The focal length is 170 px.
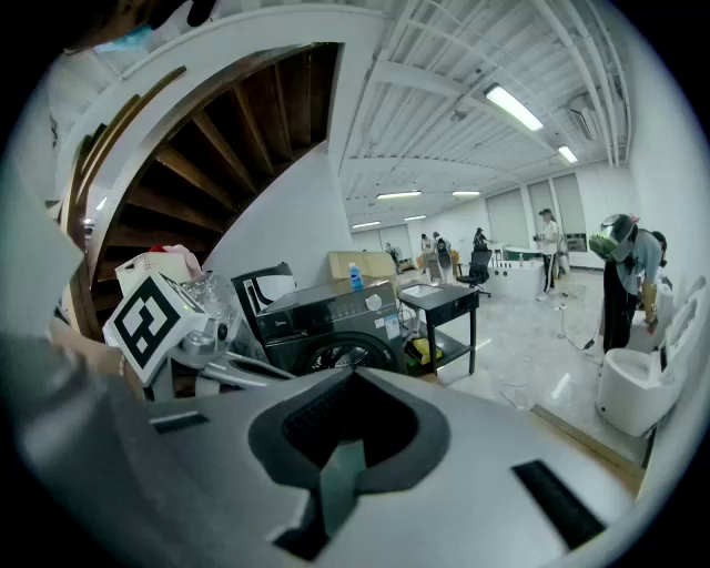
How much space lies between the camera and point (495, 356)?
4.588ft

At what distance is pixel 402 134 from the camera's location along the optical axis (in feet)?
5.981

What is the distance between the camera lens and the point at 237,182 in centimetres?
114.9

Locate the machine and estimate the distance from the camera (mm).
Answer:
[331,323], 638 mm

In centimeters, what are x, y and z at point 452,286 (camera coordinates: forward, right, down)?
(137.4, 83.5, 0.5)

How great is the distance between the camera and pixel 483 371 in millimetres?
1288

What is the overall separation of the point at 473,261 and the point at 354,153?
9.687ft

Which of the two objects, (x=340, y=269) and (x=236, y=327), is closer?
(x=236, y=327)

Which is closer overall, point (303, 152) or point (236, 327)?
point (236, 327)

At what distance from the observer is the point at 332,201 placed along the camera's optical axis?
1.832 meters

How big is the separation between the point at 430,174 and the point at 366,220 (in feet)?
7.237

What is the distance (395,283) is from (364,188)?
3.036 metres

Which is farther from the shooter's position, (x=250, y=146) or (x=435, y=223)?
(x=435, y=223)

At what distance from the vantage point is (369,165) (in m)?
2.479

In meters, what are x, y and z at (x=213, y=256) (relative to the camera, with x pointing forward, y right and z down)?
(1.441, -1.536, -0.314)

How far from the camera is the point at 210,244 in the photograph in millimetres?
1403

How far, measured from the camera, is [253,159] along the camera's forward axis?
1.121 metres

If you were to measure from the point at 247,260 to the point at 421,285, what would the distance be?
1826 millimetres
